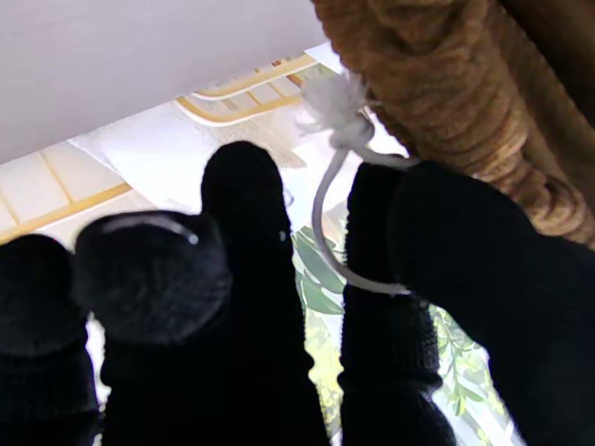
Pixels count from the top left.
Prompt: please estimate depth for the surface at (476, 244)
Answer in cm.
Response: 7.6 cm.

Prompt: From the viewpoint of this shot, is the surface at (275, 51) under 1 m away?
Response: Yes.

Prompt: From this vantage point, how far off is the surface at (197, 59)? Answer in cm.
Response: 46.0 cm.

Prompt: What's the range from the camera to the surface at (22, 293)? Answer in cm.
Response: 7.2 cm.

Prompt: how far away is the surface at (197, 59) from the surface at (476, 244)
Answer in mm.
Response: 438 mm.

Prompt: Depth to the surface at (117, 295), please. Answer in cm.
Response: 6.1 cm.

